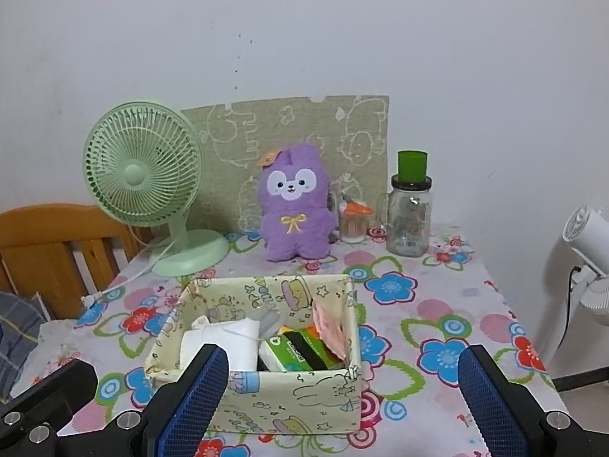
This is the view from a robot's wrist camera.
Is the purple plush rabbit too wide to fit in a gripper that opens to 6.7 centimetres? Answer yes or no. -> yes
Quick one: is the purple plush rabbit farther from the lens than the pale yellow fabric box at (x=262, y=403), or closer? -> farther
From the pale yellow fabric box at (x=262, y=403), which vertical direction in the image leads to the purple plush rabbit? Say up or down. -> up
